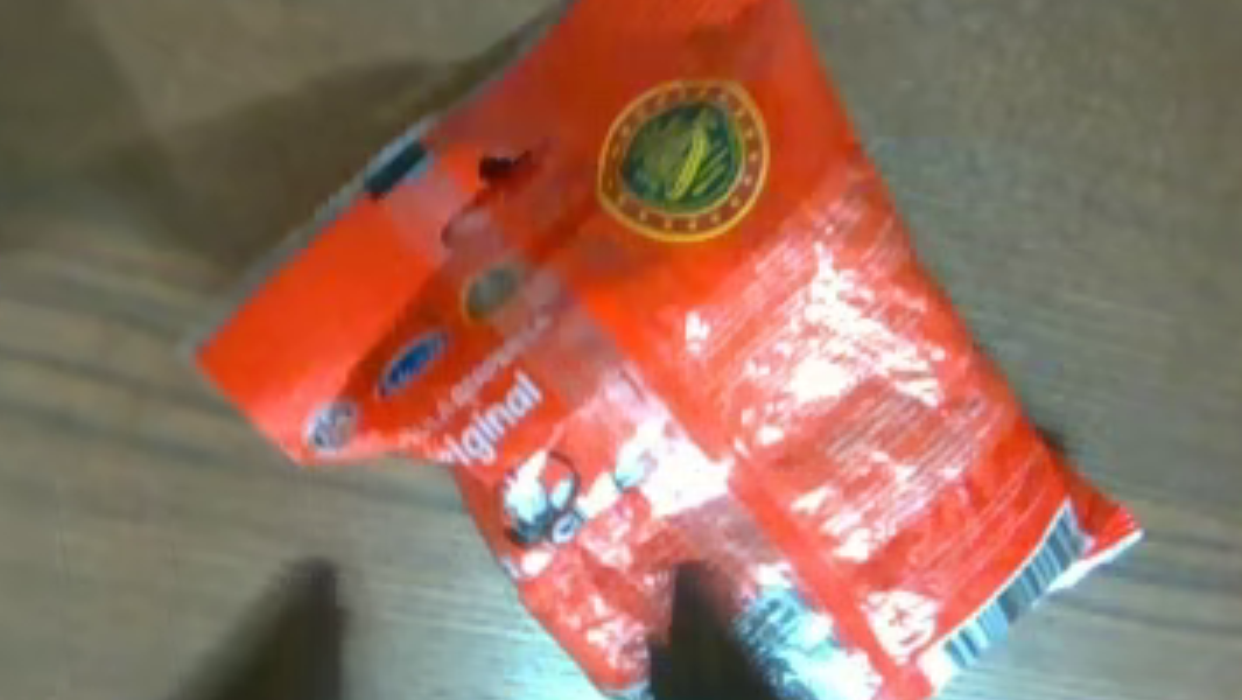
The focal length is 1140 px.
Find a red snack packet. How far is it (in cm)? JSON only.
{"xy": [610, 309], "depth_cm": 17.6}
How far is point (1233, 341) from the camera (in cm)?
24.8
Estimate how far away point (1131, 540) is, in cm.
25.2
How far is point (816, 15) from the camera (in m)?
0.21
